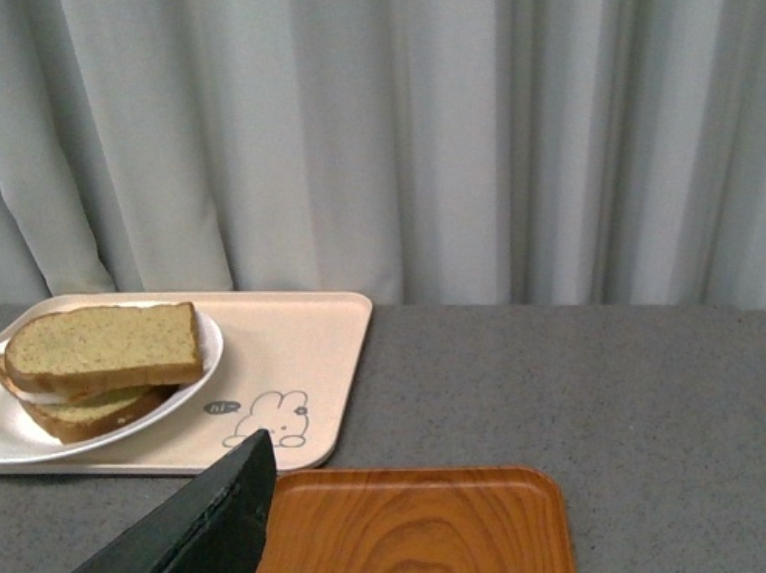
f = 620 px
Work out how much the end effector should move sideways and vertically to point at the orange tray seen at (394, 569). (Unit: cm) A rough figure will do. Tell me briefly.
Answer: 6 centimeters left and 28 centimeters down should do it.
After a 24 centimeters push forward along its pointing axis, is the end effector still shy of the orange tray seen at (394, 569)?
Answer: no
